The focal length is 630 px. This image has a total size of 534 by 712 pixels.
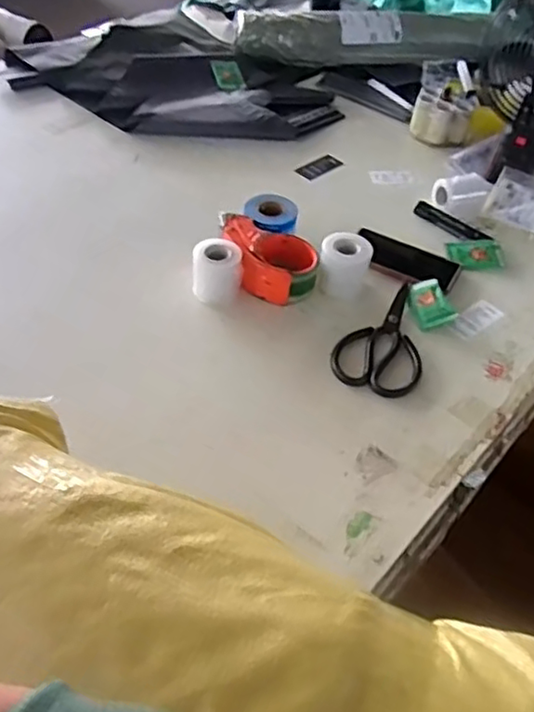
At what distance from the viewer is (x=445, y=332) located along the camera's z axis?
850mm

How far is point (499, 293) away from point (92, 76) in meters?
0.867

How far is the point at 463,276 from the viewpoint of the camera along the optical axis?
3.108 feet

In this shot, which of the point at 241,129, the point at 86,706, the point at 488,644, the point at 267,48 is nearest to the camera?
the point at 86,706

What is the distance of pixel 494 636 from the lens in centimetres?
44.6

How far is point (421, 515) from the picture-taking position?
0.653m

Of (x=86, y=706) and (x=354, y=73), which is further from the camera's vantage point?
(x=354, y=73)

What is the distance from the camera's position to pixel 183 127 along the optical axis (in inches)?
46.07

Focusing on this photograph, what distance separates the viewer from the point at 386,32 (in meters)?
1.413

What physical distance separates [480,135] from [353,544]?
92.0cm

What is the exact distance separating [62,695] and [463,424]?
1.905ft

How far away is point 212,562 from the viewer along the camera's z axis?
429 mm

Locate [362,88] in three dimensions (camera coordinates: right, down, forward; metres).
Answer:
(0.204, -0.570, 1.371)

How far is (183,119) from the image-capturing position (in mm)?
1177

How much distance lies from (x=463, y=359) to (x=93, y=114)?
816 millimetres

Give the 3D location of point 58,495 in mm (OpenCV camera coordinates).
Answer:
(-150, 101, 456)

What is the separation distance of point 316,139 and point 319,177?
121 mm

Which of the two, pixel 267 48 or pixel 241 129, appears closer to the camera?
pixel 241 129

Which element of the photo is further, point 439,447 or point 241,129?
point 241,129

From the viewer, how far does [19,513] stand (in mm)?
441

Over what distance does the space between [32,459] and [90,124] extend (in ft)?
2.793

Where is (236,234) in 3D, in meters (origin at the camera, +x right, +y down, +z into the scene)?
(-0.042, -0.166, 0.874)

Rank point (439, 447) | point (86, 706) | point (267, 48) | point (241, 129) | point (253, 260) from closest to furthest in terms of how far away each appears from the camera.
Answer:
point (86, 706), point (439, 447), point (253, 260), point (241, 129), point (267, 48)
